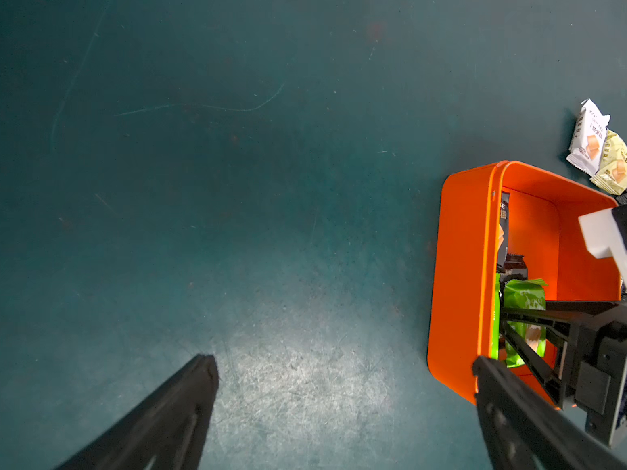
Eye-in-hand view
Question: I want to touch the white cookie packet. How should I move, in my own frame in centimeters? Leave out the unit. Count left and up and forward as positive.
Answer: -30.0, 3.0, 28.0

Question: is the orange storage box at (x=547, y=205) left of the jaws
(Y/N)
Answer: N.

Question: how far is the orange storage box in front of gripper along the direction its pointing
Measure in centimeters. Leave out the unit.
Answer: 22.1

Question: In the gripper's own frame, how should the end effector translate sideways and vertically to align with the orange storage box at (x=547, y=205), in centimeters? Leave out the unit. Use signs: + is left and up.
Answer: -22.9, -3.5

